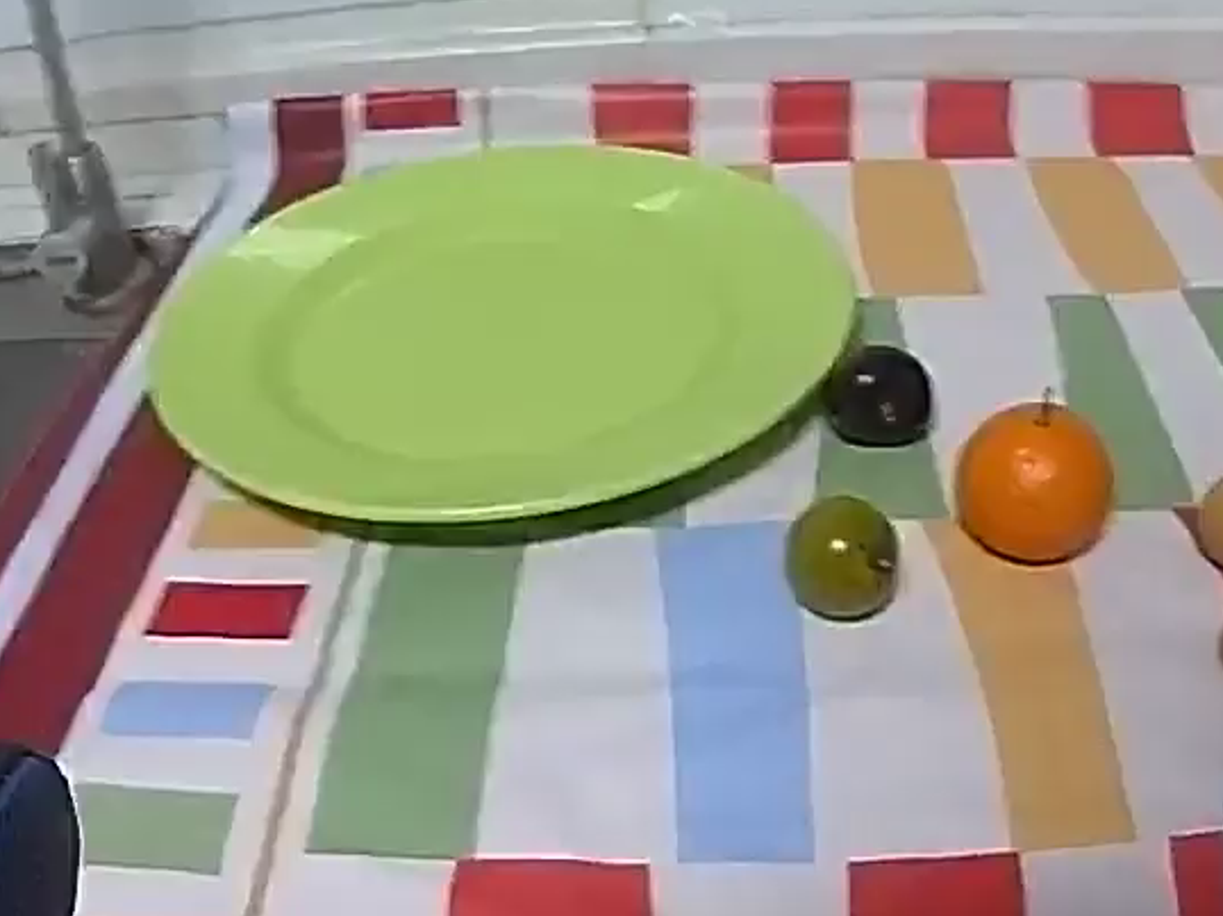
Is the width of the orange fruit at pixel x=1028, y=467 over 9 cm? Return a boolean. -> False
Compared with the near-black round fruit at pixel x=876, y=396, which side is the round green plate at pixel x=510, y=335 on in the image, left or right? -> Left.
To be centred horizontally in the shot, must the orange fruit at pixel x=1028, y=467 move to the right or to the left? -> Left.
